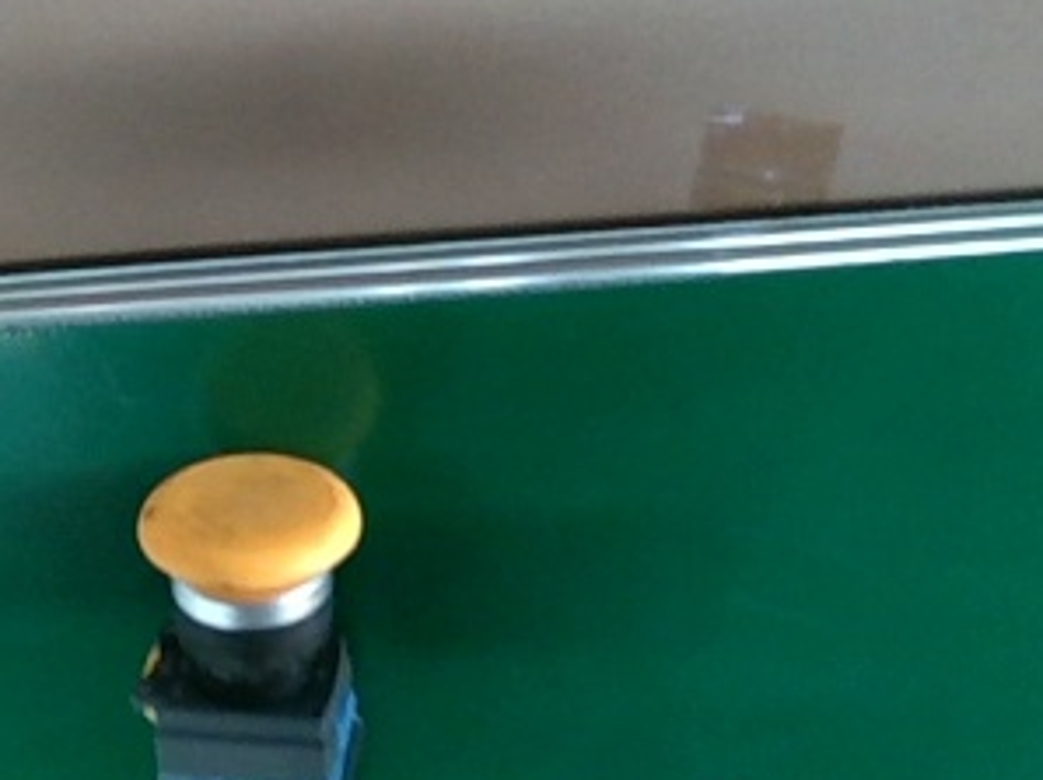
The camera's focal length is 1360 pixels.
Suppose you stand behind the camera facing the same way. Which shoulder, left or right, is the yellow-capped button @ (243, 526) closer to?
Left
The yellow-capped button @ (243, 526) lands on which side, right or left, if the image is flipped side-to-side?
Right
